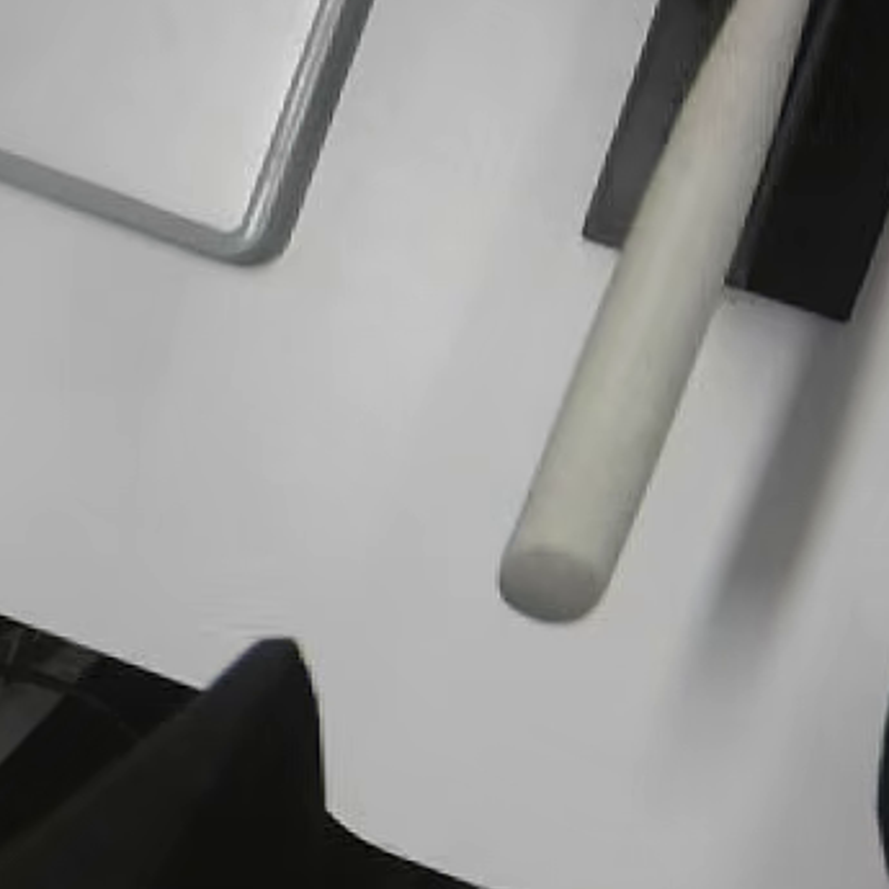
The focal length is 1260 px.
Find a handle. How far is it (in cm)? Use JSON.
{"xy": [660, 297], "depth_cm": 21.1}
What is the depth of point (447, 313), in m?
0.363
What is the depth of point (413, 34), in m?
0.362
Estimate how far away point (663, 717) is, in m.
0.359
